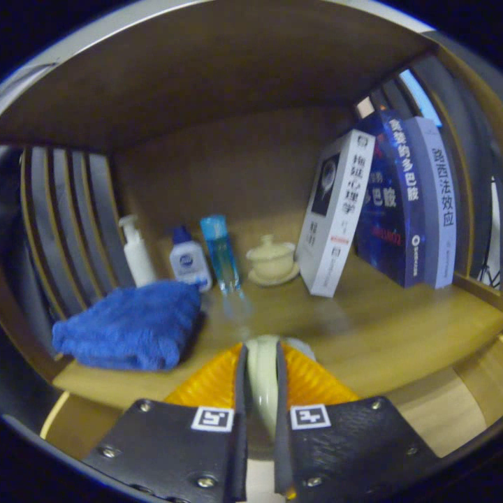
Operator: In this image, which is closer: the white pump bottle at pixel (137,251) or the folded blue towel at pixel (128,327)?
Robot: the folded blue towel
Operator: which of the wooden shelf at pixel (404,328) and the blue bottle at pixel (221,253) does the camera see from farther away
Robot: the blue bottle
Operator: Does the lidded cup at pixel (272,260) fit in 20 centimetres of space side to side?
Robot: yes
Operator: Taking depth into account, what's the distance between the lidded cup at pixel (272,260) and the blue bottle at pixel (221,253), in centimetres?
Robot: ~8.6 centimetres
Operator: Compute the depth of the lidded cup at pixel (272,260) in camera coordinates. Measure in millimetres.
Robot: ~346 millimetres
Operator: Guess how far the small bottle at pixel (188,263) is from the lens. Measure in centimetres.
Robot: ~38.8 centimetres
